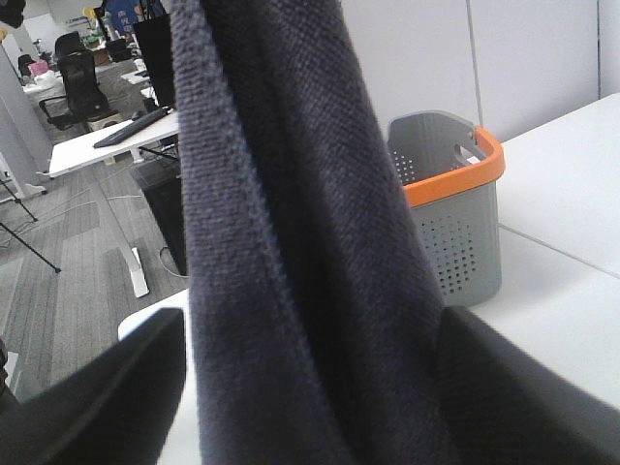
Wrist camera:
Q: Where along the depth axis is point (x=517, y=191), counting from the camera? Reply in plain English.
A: Around 87.1 cm.
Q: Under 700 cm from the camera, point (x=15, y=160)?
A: yes
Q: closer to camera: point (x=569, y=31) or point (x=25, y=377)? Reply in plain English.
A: Point (x=569, y=31) is closest.
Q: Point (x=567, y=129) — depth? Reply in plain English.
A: The camera is 106.3 cm from point (x=567, y=129).
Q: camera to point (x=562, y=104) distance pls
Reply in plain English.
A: Maybe 117.3 cm.
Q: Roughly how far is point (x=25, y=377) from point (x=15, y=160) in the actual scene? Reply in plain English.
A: Roughly 372.8 cm.
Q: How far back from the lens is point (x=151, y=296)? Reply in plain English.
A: It's roughly 254.0 cm from the lens.
